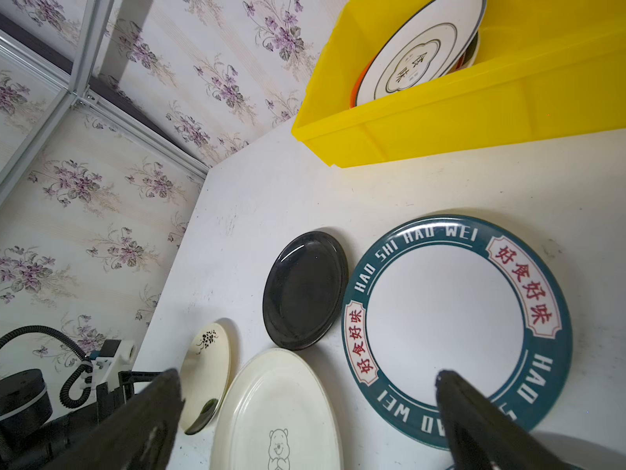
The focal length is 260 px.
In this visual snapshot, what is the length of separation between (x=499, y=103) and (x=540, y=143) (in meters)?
0.064

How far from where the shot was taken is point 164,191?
32.93 inches

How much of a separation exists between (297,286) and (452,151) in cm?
24.5

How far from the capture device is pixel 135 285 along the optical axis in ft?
2.453

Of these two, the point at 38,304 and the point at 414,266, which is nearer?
the point at 414,266

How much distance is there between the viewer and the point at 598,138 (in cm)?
21.8

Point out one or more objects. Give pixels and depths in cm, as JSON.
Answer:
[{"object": "lettered-rim plate", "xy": [447, 318], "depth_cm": 23.3}]

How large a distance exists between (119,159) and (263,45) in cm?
53.8

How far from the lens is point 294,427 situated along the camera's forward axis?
0.290 m

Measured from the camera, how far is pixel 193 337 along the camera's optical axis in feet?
1.710

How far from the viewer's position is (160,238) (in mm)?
811

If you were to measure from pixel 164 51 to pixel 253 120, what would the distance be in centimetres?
24.4

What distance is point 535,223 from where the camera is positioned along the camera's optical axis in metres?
0.223

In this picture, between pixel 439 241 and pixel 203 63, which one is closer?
pixel 439 241

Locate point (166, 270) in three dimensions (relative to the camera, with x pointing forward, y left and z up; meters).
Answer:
(0.813, 0.461, -0.104)

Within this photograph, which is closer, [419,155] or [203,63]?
[419,155]

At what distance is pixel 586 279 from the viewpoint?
0.190m

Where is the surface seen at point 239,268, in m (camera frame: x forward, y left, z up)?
(0.506, 0.142, -0.061)
